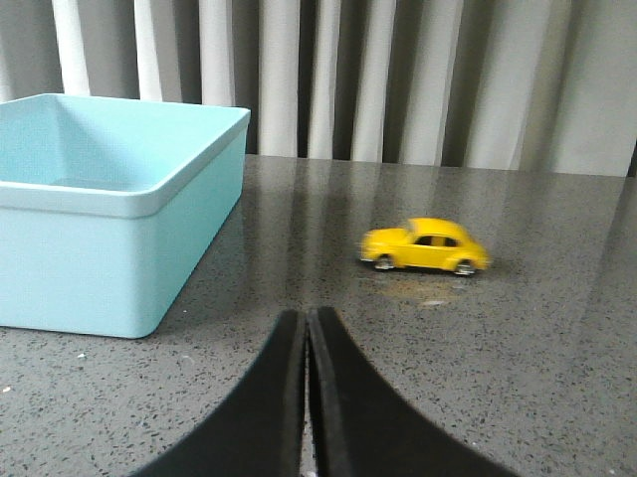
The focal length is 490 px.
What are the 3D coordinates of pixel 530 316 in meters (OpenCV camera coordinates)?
(0.161, 0.076, 0.373)

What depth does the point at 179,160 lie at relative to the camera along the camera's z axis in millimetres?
583

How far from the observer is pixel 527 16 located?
2.260ft

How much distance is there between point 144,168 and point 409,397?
0.43 m

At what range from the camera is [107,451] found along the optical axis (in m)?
0.24

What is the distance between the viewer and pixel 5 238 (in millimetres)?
284

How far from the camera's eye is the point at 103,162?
1.934 ft

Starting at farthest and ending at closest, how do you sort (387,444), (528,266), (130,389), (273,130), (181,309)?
(273,130) → (528,266) → (181,309) → (130,389) → (387,444)

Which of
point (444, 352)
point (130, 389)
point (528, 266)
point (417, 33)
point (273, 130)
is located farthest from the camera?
point (273, 130)

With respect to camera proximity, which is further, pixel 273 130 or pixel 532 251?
pixel 273 130

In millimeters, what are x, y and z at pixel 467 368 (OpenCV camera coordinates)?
(95, 97, 313)

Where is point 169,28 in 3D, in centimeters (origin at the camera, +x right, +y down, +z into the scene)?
(-21.8, -27.5, 71.6)

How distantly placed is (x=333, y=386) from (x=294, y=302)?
30.0 centimetres

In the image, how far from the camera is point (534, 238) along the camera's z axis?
20.20 inches

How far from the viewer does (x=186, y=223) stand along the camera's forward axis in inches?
14.40

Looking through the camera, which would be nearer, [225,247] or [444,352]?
[444,352]

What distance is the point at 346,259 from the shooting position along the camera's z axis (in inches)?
17.74

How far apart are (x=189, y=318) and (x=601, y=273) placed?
361 millimetres

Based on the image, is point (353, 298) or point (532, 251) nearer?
point (353, 298)

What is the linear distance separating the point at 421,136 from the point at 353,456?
743 millimetres

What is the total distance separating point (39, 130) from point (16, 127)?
0.121 feet

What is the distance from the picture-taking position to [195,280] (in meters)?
0.40

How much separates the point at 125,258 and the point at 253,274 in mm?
137
